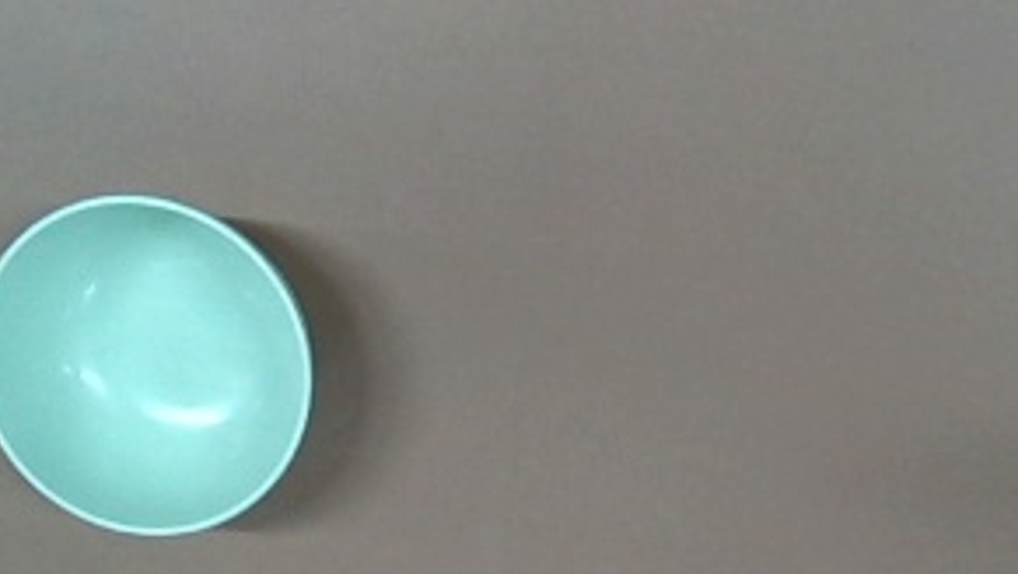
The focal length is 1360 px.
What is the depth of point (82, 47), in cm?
55.0
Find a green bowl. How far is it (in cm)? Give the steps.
Pixel: (138, 337)
Opposite edges: (141, 197), (141, 533)
Span in the image = 533 − 197 = 336 px
Actual span ≈ 13.7 cm
Distance from the camera = focal length × actual span / span in the image = 1360 × 13.7 / 336 = 55.5 cm
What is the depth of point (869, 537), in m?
0.579
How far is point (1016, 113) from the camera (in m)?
0.530
